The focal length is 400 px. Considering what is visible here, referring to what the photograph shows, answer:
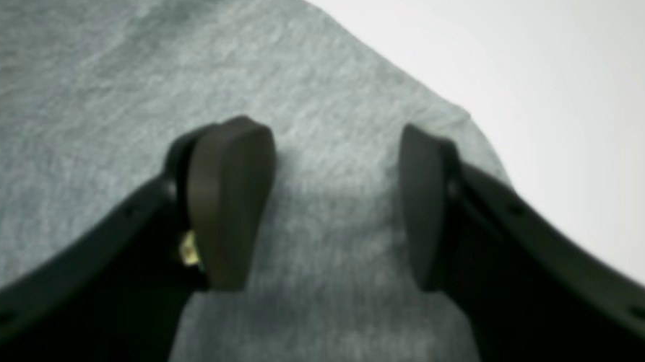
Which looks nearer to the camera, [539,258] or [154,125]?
[539,258]

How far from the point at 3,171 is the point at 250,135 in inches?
3.89

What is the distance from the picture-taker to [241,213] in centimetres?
9.0

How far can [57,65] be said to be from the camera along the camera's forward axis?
0.461ft

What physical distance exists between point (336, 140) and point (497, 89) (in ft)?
0.183

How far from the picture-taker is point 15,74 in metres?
0.141

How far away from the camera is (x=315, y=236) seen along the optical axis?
119mm

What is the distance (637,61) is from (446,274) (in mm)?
106

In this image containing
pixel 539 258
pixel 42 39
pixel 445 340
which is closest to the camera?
pixel 539 258

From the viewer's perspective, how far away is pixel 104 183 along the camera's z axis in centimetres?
12.9

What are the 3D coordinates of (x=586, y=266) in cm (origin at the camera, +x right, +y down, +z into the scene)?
(4.1, 1.3, 6.1)

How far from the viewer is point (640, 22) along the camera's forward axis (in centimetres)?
13.1

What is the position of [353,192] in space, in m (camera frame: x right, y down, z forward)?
(0.010, 0.003, 0.121)

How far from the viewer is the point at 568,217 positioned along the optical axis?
0.118m

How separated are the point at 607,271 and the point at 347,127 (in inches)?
3.17

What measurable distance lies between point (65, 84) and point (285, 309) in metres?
0.109

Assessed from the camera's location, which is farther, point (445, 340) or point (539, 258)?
point (445, 340)

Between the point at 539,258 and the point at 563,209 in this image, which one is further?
the point at 563,209

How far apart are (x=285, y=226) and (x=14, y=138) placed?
0.099 metres

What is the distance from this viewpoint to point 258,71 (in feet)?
0.440

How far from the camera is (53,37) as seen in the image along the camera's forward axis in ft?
0.469

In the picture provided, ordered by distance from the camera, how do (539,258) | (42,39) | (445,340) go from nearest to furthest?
(539,258), (445,340), (42,39)

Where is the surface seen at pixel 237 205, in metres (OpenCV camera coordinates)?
(-0.019, 0.005, 0.088)
